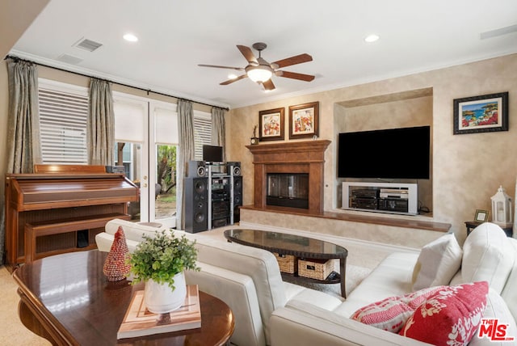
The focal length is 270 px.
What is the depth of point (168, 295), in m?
0.962
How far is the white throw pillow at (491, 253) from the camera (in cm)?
129.9
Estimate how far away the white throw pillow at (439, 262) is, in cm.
159.2
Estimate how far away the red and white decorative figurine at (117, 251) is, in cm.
134.1
